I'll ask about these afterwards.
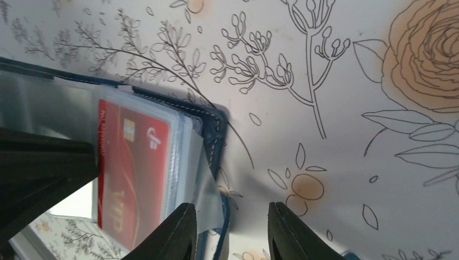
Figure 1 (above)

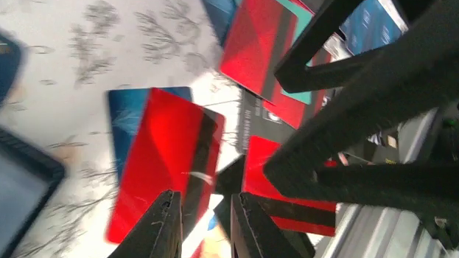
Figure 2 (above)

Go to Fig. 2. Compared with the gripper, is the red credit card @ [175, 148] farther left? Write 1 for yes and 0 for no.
1

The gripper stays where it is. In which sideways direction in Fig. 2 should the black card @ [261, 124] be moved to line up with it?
left

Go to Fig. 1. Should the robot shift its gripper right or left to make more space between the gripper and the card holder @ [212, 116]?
right

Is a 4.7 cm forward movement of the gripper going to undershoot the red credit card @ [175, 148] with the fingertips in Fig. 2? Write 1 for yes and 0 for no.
1

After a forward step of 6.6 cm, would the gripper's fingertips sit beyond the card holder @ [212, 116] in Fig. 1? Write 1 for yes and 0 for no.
1

